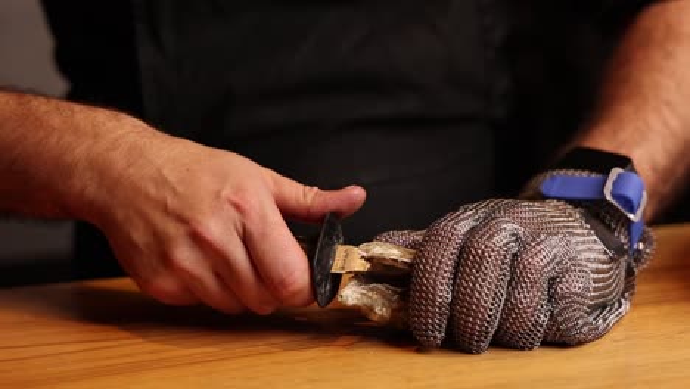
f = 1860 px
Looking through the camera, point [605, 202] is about 109.2 centimeters away.
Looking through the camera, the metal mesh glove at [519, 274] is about 97.3 centimeters away.
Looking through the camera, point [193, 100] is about 126.0 centimeters away.
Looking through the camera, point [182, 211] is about 101.2 centimeters away.
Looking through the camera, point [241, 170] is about 100.8 centimeters away.
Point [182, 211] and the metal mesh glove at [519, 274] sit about 18.7 centimeters from each other.
